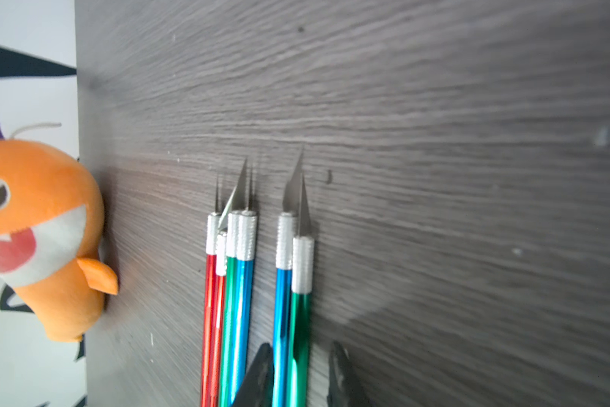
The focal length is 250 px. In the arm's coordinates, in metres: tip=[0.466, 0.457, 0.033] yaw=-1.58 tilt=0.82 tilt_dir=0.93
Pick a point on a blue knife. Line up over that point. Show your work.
Blue knife: at (281, 334)
Spot straight below the gripper: (309, 352)
Error right in the image ≈ -0.011 m
Error up in the image ≈ 0.005 m
Image right, in the arm's axes = (cos(yaw), sin(yaw)) = (cos(-1.58), sin(-1.58)) = (-0.009, -1.000)
Image up, in the arm's axes = (-sin(yaw), cos(yaw)) = (1.000, -0.009)
Move = error right × image right + error up × image up = -0.011 × (-0.009, -1.000) + 0.005 × (1.000, -0.009) = (0.005, 0.011) m
New position = tip + move = (0.466, 0.457) + (0.005, 0.011) = (0.471, 0.468) m
Distance to move = √(0.005² + 0.011²) = 0.012 m
Lined up before moving (within 0.02 m)? 0.012 < 0.02, so yes
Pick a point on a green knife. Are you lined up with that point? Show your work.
Green knife: at (300, 317)
Spot straight below the gripper: (309, 352)
Error right in the image ≈ -0.005 m
Error up in the image ≈ 0.012 m
Image right, in the arm's axes = (cos(yaw), sin(yaw)) = (cos(-1.58), sin(-1.58)) = (-0.009, -1.000)
Image up, in the arm's axes = (-sin(yaw), cos(yaw)) = (1.000, -0.009)
Move = error right × image right + error up × image up = -0.005 × (-0.009, -1.000) + 0.012 × (1.000, -0.009) = (0.012, 0.005) m
New position = tip + move = (0.466, 0.457) + (0.012, 0.005) = (0.478, 0.462) m
Distance to move = √(0.012² + 0.005²) = 0.013 m
Lined up (within 0.02 m)? 0.013 < 0.02, so yes
